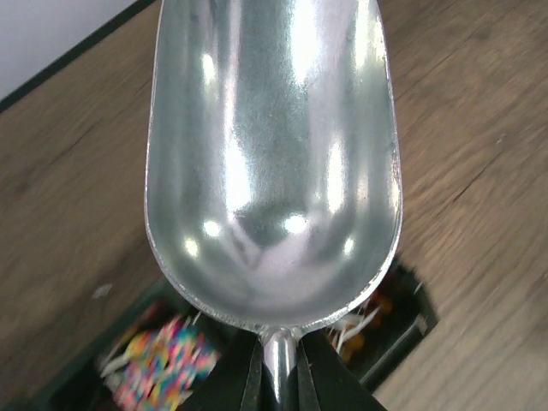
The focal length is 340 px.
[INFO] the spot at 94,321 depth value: 12.1 inches
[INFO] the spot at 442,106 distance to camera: 13.7 inches
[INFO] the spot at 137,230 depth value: 12.9 inches
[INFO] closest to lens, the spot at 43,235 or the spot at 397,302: The spot at 397,302
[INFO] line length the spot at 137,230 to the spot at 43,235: 3.8 inches
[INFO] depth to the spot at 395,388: 11.1 inches
